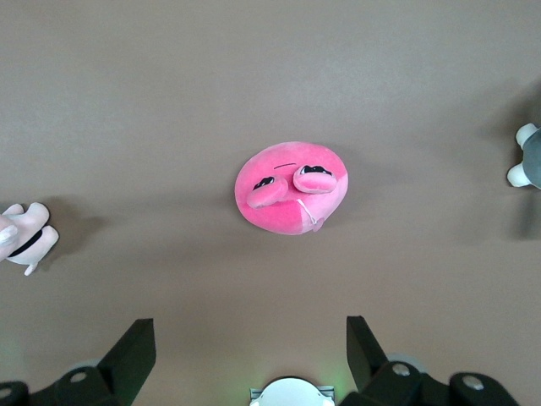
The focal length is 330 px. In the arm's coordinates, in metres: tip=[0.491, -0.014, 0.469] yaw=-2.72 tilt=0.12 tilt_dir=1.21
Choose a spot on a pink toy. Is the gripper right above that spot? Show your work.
Pink toy: at (292, 185)
Where the gripper would land: (281, 201)
Error right in the image ~ 0.015 m
Error up in the image ~ 0.024 m
Image right, in the arm's axes = (cos(yaw), sin(yaw)) = (cos(-2.72), sin(-2.72)) = (-0.912, -0.409)
Image up, in the arm's axes = (-sin(yaw), cos(yaw)) = (0.409, -0.912)
Move = error right * image right + error up * image up = 0.015 * (-0.912, -0.409) + 0.024 * (0.409, -0.912) = (-0.004, -0.028) m
New position = tip + move = (0.491, -0.014) + (-0.004, -0.028) = (0.487, -0.042) m
Distance to move = sqrt((-0.004)**2 + (-0.028)**2) = 0.028 m
Lined up (within 0.02 m)? 0.028 >= 0.02, so no
